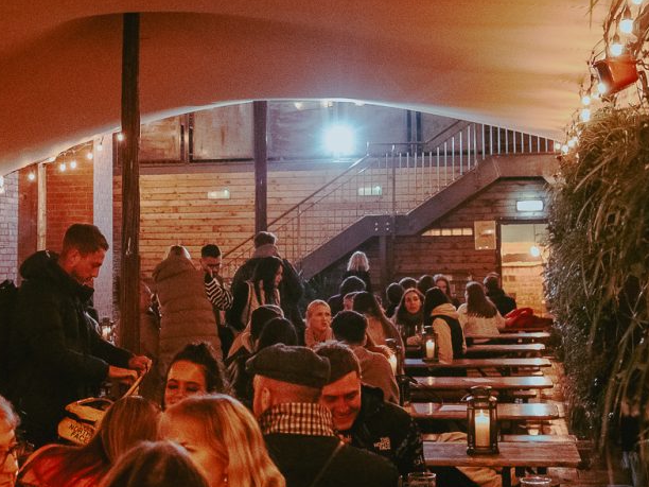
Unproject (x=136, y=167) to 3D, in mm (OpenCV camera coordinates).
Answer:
(-1331, -539, 8574)

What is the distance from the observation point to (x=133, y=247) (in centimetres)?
828

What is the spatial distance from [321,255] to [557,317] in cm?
995

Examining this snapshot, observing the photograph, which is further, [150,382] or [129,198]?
[129,198]

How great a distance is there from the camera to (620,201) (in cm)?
201

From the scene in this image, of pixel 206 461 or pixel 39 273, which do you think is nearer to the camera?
pixel 206 461

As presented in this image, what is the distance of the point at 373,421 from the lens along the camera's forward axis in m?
5.75

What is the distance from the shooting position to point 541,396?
11.0 meters

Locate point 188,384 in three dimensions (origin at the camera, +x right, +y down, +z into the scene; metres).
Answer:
(-0.53, 0.55, 4.78)

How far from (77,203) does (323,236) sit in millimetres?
3981

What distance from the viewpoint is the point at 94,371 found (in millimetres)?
6045

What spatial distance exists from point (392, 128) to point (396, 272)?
2.78m

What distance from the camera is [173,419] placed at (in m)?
3.35

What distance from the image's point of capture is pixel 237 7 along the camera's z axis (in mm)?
7882

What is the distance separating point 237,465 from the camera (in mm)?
3278

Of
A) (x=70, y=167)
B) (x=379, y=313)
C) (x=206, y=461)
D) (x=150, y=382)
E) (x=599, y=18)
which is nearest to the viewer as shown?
(x=206, y=461)

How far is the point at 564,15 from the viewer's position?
7.57m

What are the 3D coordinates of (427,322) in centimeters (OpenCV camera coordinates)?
(116, 89, 1434)

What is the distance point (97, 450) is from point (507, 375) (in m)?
8.23

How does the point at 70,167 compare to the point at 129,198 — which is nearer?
the point at 129,198

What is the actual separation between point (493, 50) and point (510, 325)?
7067 millimetres

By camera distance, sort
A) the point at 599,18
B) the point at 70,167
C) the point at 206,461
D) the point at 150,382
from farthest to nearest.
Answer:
the point at 70,167
the point at 599,18
the point at 150,382
the point at 206,461

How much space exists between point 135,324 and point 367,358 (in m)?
2.15
